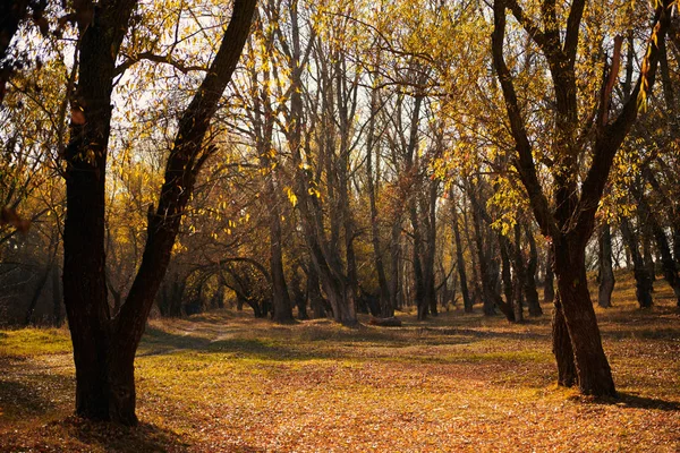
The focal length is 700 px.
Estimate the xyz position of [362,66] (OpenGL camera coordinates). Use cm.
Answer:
(40, 292, -1278)

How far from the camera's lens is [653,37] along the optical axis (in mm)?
4418

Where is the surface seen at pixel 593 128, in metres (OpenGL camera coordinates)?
(3.88, 1.50, -10.77)

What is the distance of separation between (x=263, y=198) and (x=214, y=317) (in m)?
31.0

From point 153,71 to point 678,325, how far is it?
1911cm

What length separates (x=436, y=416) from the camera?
1167 centimetres

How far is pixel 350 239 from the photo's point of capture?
36031 millimetres

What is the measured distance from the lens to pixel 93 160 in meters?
7.87

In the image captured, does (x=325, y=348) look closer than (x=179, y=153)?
No

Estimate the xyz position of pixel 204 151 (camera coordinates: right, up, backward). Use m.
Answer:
(-1.79, 0.99, -9.27)

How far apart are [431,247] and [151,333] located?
725 inches

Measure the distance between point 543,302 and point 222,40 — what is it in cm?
4037

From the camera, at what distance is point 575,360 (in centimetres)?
1146

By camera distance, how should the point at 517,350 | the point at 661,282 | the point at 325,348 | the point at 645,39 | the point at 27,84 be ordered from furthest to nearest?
1. the point at 661,282
2. the point at 325,348
3. the point at 517,350
4. the point at 645,39
5. the point at 27,84

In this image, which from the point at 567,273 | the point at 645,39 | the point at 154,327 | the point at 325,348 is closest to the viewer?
the point at 567,273

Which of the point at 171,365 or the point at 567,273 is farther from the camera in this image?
the point at 171,365

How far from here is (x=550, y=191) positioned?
12.3m

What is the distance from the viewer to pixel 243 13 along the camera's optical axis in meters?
9.07

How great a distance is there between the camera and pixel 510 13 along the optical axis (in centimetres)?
1241

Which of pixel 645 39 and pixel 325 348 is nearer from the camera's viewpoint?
pixel 645 39

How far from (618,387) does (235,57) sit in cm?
870

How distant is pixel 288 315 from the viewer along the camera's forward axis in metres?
40.7

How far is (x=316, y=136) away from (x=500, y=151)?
23.2 metres
